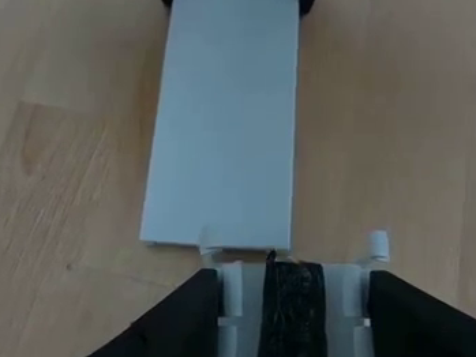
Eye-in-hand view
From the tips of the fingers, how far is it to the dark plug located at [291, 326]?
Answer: 11 millimeters
